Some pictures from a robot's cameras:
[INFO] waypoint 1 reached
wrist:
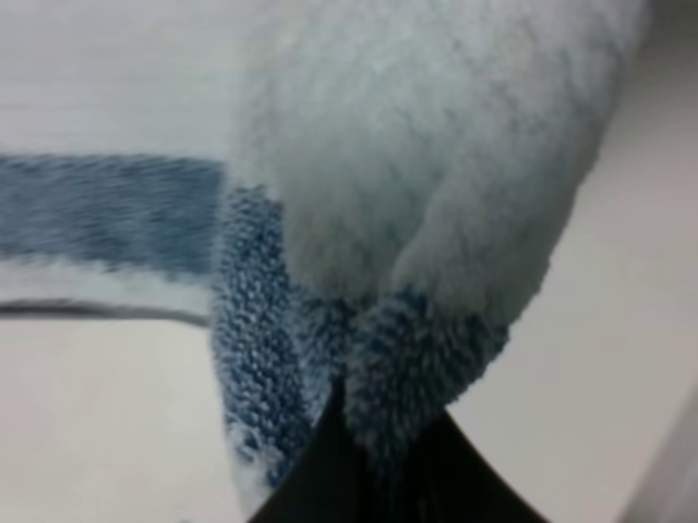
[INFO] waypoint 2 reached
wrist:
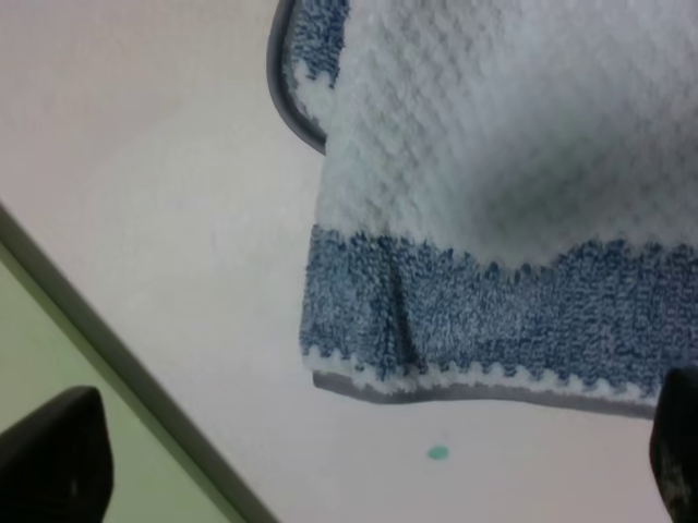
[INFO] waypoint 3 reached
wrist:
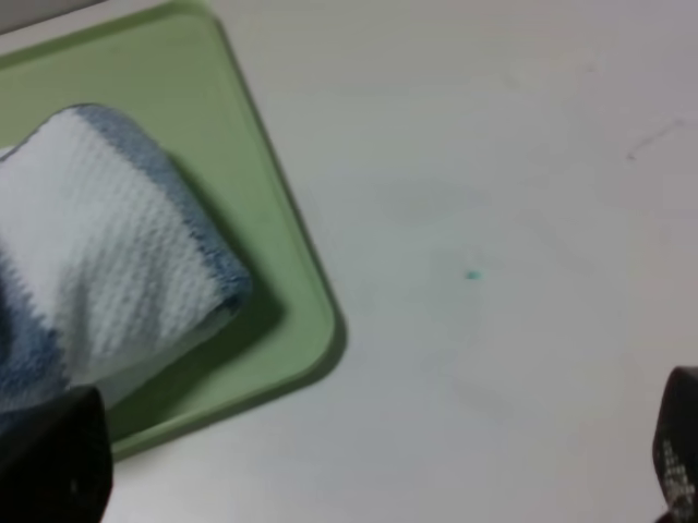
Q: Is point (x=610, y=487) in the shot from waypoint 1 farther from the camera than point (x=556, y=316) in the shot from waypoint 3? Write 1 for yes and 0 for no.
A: 0
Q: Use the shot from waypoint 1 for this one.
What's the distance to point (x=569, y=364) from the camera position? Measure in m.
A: 0.252 metres
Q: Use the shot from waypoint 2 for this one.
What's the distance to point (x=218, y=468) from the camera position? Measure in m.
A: 0.310 metres
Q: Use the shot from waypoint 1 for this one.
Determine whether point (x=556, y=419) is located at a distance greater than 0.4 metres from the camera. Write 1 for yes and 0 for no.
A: 0
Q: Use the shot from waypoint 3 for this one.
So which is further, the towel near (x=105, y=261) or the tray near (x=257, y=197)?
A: The tray
